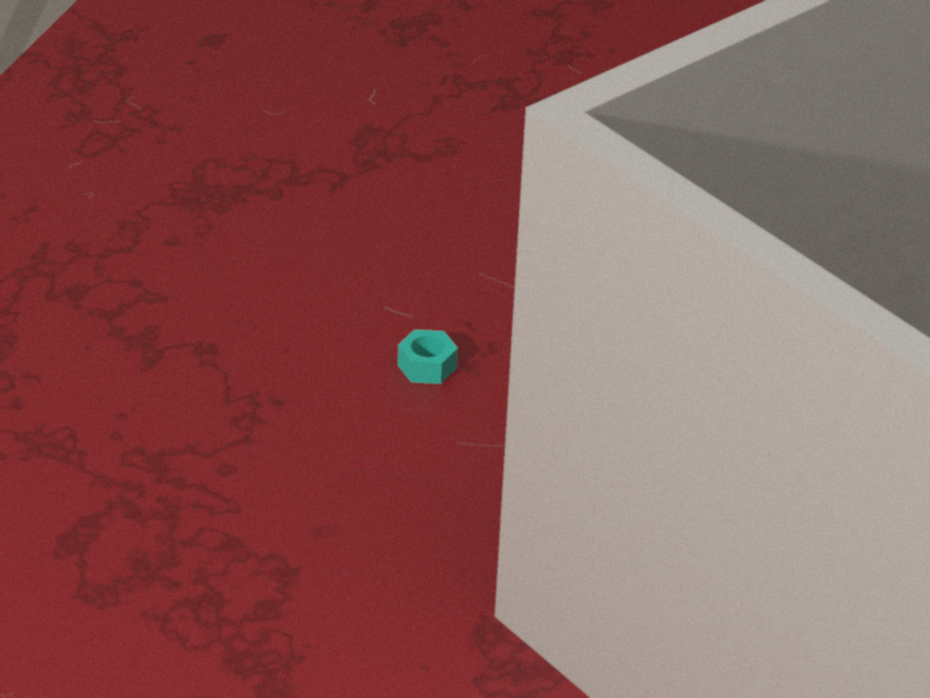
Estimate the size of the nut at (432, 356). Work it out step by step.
Real size ≈ 1.8 cm
Edge pixels: (398, 356), (456, 356)
Size in pixels = 456 − 398 = 58 px
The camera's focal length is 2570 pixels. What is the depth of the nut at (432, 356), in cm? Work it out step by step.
Distance = focal length × real size / size in pixels = 2570 × 1.8 / 58 = 79.8 cm
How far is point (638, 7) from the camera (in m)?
0.980
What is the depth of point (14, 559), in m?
0.731
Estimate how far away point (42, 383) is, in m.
0.792
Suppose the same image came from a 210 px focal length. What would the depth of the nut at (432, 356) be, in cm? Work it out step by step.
Distance = focal length × real size / size in pixels = 210 × 1.8 / 58 = 6.5 cm
